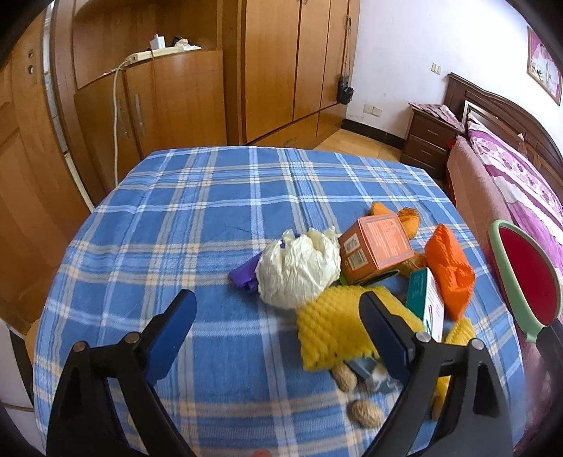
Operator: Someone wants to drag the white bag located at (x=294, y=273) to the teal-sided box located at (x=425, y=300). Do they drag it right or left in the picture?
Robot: right
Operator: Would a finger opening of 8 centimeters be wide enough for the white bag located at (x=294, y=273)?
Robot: yes
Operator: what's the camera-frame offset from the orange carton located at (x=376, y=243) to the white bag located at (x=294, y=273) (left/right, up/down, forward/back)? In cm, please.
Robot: 6.5 centimeters left, 1.9 centimeters down and 1.5 centimeters back
